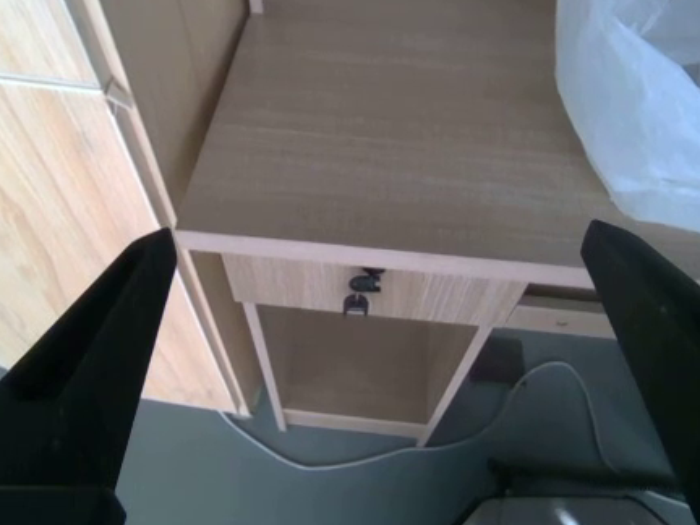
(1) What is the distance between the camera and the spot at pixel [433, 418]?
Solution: Roughly 90.1 cm.
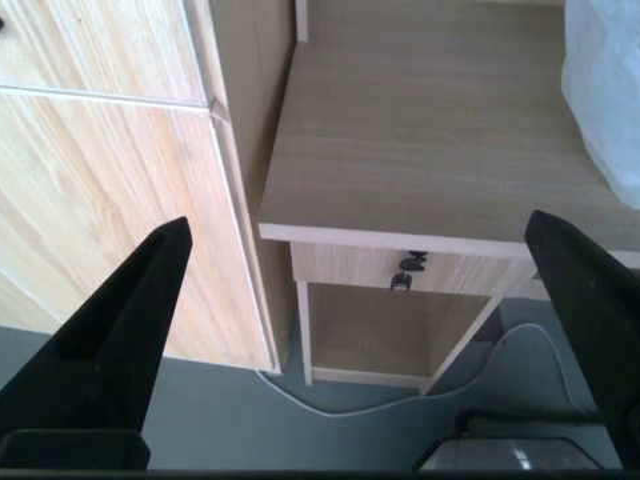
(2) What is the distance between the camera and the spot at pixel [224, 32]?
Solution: Roughly 37.4 cm.
